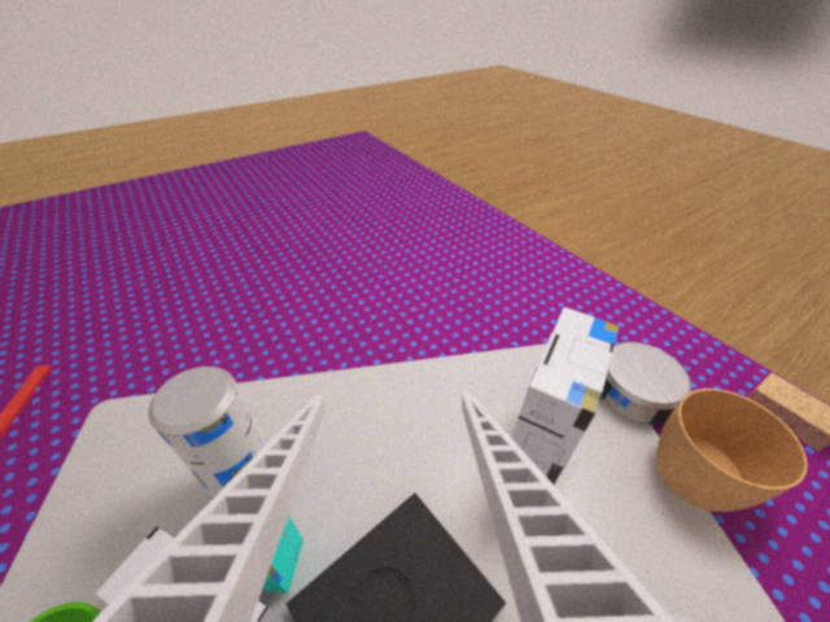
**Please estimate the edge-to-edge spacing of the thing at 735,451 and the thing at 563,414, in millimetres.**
69 mm.

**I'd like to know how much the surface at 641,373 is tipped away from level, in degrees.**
0 degrees.

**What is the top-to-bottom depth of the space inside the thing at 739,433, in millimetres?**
62 mm.

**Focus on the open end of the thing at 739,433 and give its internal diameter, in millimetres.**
83 mm.

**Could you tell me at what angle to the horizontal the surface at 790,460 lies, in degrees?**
89 degrees.

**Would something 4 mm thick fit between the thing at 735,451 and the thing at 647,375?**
Yes.

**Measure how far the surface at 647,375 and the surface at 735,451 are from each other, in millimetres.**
93 mm.

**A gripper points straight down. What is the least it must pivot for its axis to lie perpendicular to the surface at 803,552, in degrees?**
0 degrees.

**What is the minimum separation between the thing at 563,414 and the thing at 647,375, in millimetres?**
46 mm.

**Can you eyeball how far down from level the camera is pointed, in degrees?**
43 degrees.

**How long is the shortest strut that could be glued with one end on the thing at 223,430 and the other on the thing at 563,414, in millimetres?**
195 mm.

